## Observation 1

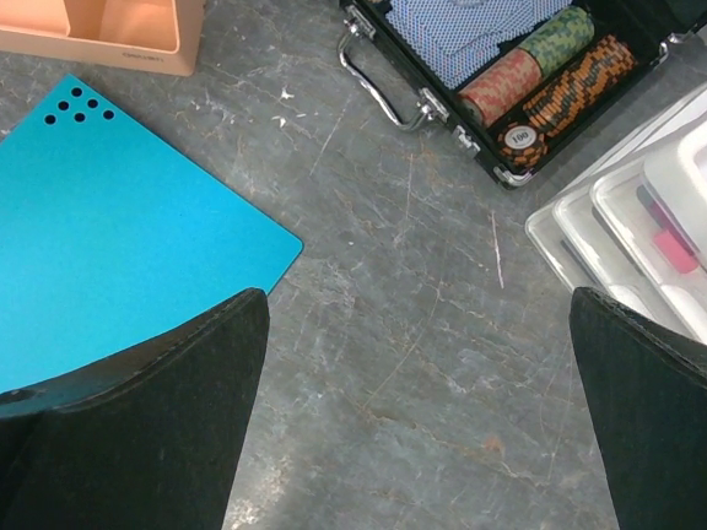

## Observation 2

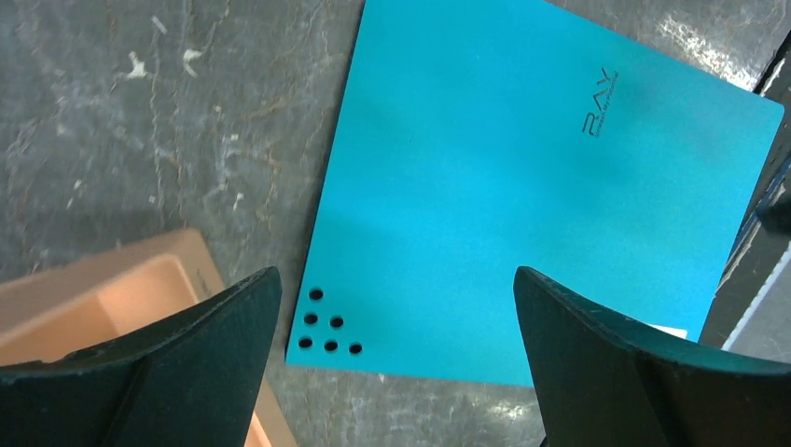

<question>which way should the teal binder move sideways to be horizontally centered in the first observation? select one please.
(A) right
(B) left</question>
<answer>(A) right</answer>
